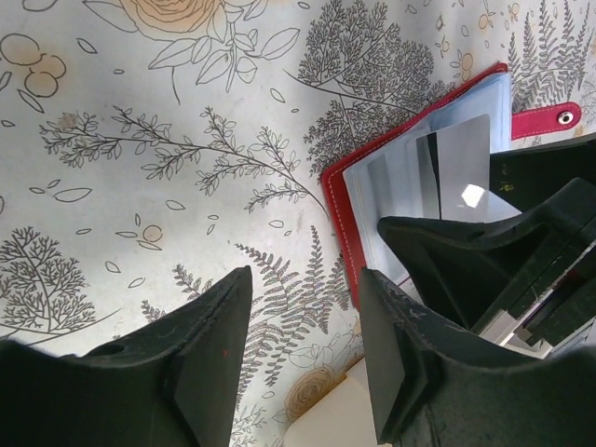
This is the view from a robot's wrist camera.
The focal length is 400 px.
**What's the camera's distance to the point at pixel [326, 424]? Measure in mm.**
247

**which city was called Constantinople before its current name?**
Istanbul was formerly called Constantinople.

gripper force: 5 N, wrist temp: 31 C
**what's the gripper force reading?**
5 N

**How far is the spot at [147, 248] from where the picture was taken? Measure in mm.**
161

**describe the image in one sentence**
Black gripper fingers are over a pale surface printed with flowers and leaves, with a red-edged holder with clear sleeves and a card at the upper right, partly covered by other black gripper parts.

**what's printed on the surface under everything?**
flowers, leafy sprigs and berries

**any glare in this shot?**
Yes, there's a bright reflection on the card at the upper right.

